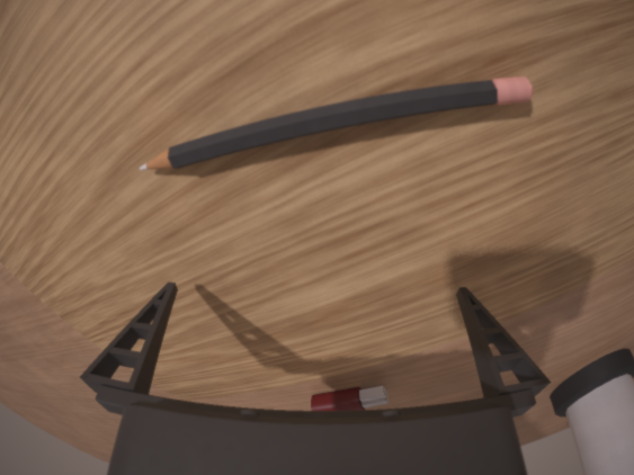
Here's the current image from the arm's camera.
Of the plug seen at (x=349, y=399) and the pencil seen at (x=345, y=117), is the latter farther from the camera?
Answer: Nope
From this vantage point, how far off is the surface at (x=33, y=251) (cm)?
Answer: 12.4 cm
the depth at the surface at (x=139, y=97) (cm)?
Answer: 8.2 cm
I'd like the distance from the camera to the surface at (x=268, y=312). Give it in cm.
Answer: 14.2 cm
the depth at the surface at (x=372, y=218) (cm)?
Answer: 10.9 cm
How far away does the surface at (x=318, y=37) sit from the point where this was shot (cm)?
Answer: 7.3 cm
